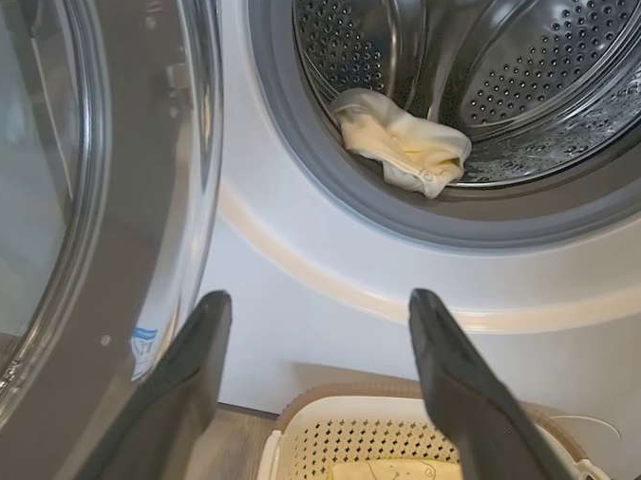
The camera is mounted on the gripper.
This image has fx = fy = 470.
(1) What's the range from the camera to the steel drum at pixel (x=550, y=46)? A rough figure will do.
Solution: The steel drum at pixel (x=550, y=46) is at a depth of 602 mm.
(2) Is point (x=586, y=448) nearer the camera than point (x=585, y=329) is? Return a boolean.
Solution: false
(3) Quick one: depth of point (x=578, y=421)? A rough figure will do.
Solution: Relative to the camera, point (x=578, y=421) sits at a depth of 462 mm.
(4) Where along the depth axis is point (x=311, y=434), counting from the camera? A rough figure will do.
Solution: The estimated depth of point (x=311, y=434) from the camera is 463 mm.
